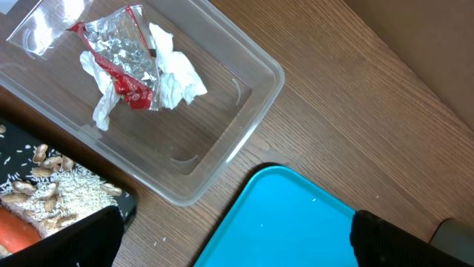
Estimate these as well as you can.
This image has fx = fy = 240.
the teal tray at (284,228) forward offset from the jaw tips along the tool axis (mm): 194
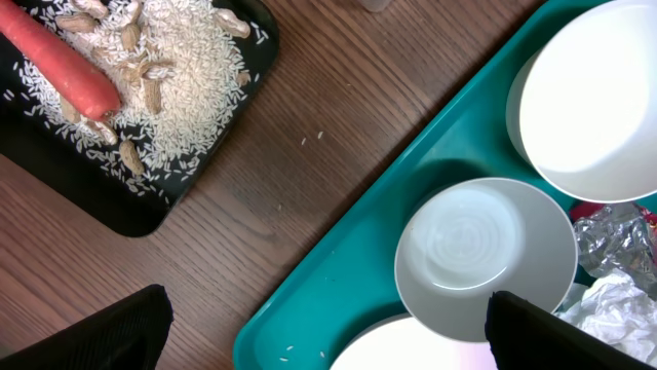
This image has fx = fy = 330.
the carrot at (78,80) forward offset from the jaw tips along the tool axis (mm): 163
